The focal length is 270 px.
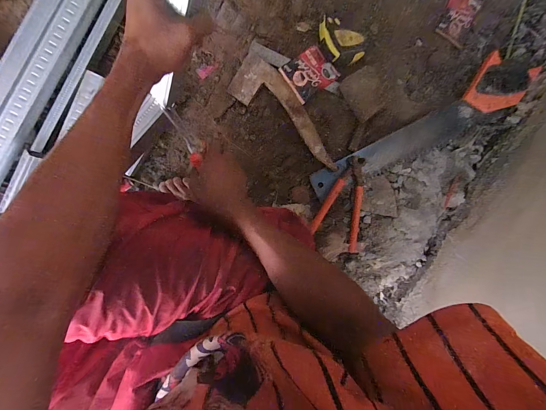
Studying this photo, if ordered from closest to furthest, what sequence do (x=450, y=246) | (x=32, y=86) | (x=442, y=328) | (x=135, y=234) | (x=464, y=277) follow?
(x=442, y=328) → (x=135, y=234) → (x=32, y=86) → (x=464, y=277) → (x=450, y=246)

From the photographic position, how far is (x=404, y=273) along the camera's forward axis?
66.6cm

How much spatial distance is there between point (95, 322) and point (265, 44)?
0.568 metres

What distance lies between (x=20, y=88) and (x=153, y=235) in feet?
1.351

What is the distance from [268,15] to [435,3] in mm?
375

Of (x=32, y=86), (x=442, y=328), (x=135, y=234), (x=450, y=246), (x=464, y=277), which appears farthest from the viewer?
(x=450, y=246)

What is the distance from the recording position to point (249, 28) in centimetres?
57.6

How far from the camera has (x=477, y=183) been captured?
640 mm

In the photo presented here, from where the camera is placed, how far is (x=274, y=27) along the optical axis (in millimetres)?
581

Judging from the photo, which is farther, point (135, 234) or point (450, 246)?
point (450, 246)

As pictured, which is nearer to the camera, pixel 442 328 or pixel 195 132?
pixel 442 328

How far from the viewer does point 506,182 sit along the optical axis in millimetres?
572

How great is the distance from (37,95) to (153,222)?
0.381 meters

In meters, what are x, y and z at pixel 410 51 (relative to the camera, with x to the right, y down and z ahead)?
(0.310, -0.347, 0.622)

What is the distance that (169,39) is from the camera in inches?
10.74

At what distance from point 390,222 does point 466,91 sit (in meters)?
0.330

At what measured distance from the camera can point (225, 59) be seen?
0.583 m

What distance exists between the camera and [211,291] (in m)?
0.334

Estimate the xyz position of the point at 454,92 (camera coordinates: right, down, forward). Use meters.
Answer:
(0.404, -0.250, 0.614)

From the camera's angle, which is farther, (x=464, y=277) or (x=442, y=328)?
(x=464, y=277)

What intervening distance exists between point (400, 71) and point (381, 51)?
0.062 meters

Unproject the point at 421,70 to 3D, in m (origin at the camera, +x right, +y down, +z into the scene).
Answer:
(0.334, -0.304, 0.621)

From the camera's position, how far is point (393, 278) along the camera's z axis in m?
0.675
